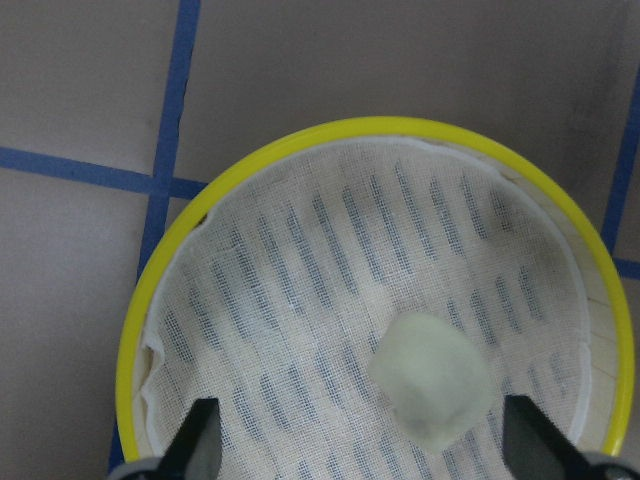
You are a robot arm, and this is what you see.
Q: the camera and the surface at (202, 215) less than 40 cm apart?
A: Yes
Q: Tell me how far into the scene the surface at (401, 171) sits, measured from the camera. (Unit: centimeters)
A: 21.7 cm
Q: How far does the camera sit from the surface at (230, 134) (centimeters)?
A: 23.3 cm
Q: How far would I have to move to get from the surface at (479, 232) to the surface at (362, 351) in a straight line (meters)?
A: 0.082 m
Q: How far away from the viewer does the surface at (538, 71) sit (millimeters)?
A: 244 mm
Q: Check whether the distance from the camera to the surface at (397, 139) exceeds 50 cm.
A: No
